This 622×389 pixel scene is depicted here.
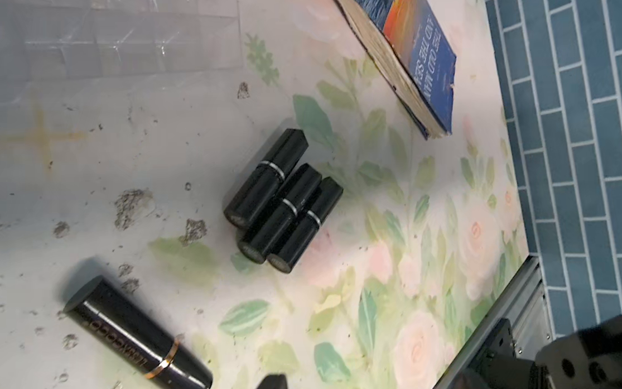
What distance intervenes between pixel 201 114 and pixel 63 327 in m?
0.122

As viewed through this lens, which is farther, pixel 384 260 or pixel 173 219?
pixel 384 260

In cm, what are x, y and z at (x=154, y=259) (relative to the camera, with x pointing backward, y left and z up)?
(-22.6, 8.3, -3.2)

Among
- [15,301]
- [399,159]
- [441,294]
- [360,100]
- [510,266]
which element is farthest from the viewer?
[510,266]

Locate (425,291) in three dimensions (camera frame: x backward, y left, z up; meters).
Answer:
(-0.406, -0.128, -0.099)

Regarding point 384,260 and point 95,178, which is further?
point 384,260

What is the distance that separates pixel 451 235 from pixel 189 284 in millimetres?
327

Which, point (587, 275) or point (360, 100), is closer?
point (360, 100)

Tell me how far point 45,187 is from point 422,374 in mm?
356

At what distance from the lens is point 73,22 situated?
0.203 meters

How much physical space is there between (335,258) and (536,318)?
508 millimetres

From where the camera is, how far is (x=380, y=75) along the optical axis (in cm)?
37.7

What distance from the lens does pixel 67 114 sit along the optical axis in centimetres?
20.1

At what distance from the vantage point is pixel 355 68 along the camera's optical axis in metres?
0.350

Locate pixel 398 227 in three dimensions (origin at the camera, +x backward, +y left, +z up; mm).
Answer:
(-380, -91, -33)

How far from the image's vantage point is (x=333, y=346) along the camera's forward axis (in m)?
0.310

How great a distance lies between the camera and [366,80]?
0.361 m

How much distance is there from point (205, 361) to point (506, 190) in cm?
54.9

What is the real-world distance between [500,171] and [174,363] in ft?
1.830

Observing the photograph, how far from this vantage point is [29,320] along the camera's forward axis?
0.626 feet

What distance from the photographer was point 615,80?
0.521 metres

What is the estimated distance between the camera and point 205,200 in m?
0.245

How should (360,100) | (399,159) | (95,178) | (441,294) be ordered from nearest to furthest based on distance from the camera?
(95,178) → (360,100) → (399,159) → (441,294)
